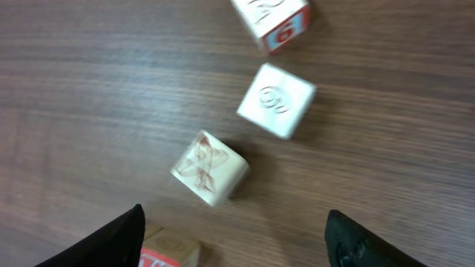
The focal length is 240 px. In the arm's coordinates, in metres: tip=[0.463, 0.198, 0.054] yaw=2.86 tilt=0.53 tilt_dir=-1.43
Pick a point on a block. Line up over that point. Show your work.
Block: pixel (276, 102)
Spot straight below the gripper: (258, 192)
Error right in the picture ~ 0.013 m
Error up in the picture ~ 0.052 m
Picture right, in the arm's axes = (cos(yaw), sin(yaw)) = (cos(2.86), sin(2.86)) = (-0.961, 0.278)
Picture up, in the arm's axes = (-sin(yaw), cos(yaw)) = (-0.278, -0.961)
Move = error right * picture right + error up * picture up = 0.013 * (-0.961, 0.278) + 0.052 * (-0.278, -0.961) = (-0.027, -0.046) m
Goal = tip + move = (0.463, 0.198) + (-0.027, -0.046) = (0.436, 0.152) m
Length of the move = sqrt((-0.027)**2 + (-0.046)**2) = 0.053 m
Already lined up (within 0.02 m)? 0.053 >= 0.02, so no
